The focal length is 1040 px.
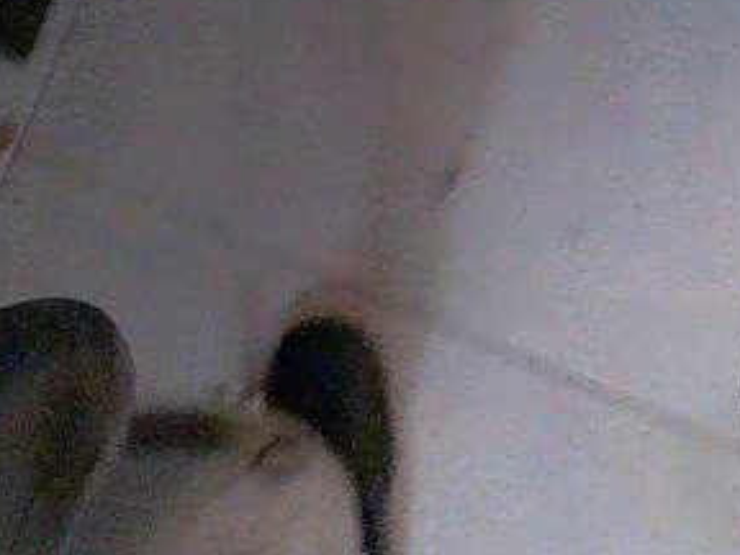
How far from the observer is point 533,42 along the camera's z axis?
0.597m

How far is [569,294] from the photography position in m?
0.613

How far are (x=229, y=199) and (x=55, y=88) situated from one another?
123 mm

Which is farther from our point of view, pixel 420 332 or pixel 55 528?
pixel 420 332

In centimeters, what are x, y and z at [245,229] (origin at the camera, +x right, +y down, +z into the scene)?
(-7.2, -2.8, 59.8)

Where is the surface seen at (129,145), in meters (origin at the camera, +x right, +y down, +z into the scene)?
(-0.139, -0.077, 0.601)

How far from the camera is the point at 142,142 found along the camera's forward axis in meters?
0.600

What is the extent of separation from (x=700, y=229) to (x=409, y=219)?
0.555ft

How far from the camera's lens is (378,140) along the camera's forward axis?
0.598 m

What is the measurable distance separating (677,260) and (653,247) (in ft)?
0.050

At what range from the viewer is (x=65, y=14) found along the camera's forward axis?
1.979ft

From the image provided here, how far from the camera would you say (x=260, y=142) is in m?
0.597

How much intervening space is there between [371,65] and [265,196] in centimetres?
9.6

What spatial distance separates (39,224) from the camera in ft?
1.988

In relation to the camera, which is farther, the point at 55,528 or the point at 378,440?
the point at 378,440

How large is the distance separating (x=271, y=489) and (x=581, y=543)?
0.411 m

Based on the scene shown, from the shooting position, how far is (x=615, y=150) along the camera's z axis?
1.992 feet

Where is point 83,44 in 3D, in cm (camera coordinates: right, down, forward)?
(-16.7, -13.6, 60.0)

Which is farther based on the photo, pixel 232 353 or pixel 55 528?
pixel 232 353

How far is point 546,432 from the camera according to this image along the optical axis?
2.037ft

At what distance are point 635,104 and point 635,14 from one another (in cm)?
5.2
